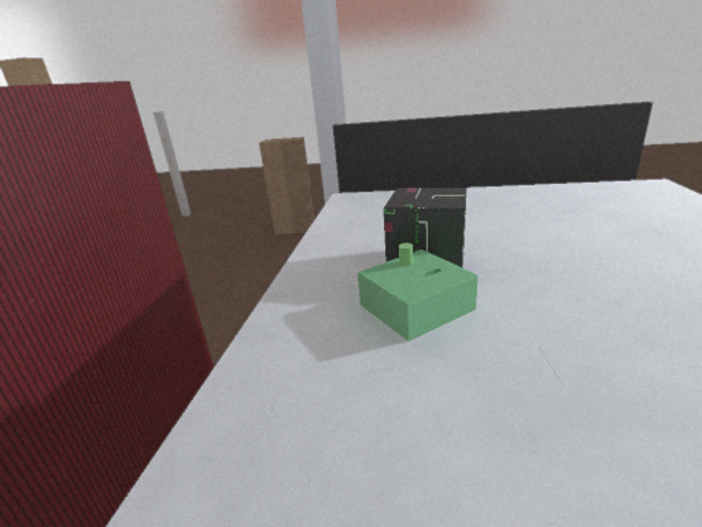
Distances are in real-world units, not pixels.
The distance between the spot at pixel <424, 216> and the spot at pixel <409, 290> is 9.4 centimeters.
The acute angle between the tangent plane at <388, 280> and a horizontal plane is 0 degrees.
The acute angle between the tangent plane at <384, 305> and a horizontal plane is 90 degrees.
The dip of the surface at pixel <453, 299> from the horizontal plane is 90 degrees.
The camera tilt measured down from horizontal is 25 degrees.
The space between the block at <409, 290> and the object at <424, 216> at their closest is 0.5 centimeters.
